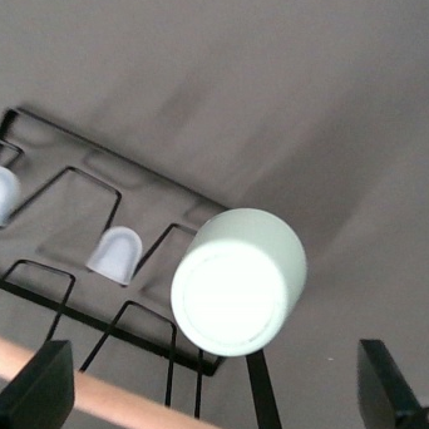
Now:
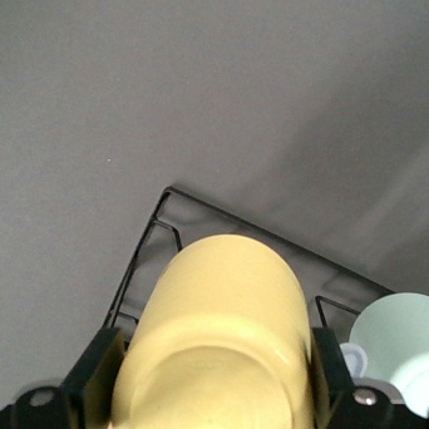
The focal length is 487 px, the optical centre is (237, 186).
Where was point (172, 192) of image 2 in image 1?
[20, 113]
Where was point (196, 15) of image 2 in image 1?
out of view
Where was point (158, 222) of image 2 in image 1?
[6, 144]
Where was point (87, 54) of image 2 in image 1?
out of view
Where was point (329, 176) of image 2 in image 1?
[185, 99]
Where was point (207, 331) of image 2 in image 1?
out of view
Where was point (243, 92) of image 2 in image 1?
[92, 8]
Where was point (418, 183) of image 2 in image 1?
[279, 110]
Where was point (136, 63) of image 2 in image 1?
out of view
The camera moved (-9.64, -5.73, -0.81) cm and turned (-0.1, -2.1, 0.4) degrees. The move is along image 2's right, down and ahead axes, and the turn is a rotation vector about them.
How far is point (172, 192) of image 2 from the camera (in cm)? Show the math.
In image 1: (20, 113)
Lens distortion: small
Corrected for the turn = (20, 113) rotated by (0.1, 2.1, -0.4) degrees = (41, 115)
Parallax in x = 41 − 172 = -131 px
Pixels from centre = 41 − 237 = -196 px
Depth = (focal length × move right − pixels from centre × move ahead) ÷ parallax = (487 × (-9.64) − (-196) × (-0.81)) ÷ (-131) = (-4694.68 − 158.76) ÷ (-131) = -4853.44 ÷ (-131) = 37.0 cm
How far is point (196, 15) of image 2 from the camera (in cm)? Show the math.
In image 1: out of view, so can't triangulate
Depth ≈ 34.2 cm
